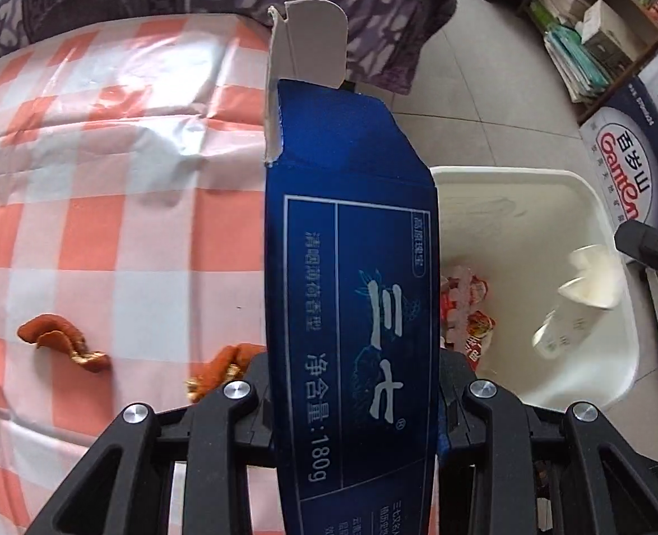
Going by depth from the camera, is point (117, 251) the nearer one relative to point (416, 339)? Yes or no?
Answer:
no
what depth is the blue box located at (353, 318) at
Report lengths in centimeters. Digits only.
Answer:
6.7
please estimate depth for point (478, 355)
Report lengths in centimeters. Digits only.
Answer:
42.6
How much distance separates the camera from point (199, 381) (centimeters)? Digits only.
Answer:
17.4
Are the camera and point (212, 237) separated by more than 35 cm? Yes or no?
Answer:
no
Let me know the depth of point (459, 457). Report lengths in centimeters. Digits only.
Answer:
6.4
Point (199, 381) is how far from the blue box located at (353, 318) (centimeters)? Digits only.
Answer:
14.2
